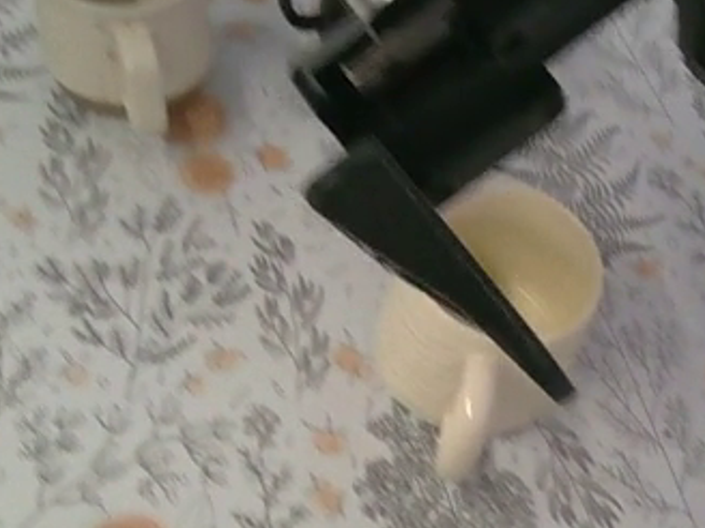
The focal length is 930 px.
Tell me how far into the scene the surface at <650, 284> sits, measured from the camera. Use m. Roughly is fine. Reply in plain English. The estimated depth of the surface at <650, 284> from the camera is 0.52 m.
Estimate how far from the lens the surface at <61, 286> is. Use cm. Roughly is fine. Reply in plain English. The surface at <61, 286> is at a depth of 48 cm.
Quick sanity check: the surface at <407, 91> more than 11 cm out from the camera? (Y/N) Y
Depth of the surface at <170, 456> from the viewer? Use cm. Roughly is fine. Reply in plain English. The range from the camera to the surface at <170, 456> is 44 cm.
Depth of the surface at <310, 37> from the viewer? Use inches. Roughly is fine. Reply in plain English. The z-distance from the camera to the surface at <310, 37> is 24 in.
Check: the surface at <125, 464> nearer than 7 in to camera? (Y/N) N
